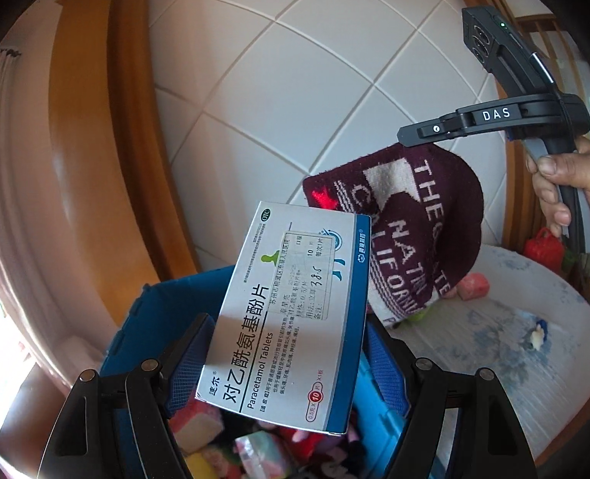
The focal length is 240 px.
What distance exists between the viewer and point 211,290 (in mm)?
543

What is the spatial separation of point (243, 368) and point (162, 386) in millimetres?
40

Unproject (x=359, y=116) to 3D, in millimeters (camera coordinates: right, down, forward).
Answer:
(227, -432, 728)

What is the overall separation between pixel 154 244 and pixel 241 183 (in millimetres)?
351

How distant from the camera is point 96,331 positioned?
86.8 cm

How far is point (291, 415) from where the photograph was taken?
3.16 inches

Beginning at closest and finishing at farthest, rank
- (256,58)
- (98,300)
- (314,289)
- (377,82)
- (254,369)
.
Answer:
(254,369)
(314,289)
(256,58)
(377,82)
(98,300)

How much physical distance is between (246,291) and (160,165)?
2.140ft

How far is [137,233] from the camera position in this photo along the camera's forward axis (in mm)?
601

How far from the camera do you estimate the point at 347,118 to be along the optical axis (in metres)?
0.727

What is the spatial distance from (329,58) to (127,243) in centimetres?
90.7

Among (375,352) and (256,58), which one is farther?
(256,58)

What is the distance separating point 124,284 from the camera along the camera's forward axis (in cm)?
64.5

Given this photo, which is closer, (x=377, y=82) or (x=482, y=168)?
(x=377, y=82)

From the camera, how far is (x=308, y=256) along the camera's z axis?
0.126 m

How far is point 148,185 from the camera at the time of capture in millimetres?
605

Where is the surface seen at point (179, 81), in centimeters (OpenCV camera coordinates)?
(-38.1, -54.4, 60.2)

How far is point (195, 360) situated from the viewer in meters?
0.085

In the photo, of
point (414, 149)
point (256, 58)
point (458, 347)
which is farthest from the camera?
point (256, 58)

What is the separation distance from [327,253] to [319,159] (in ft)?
2.296

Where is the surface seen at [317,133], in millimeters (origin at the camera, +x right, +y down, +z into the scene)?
(76, -354, 734)

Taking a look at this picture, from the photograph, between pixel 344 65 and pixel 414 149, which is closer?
pixel 414 149

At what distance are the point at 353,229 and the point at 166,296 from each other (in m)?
0.549
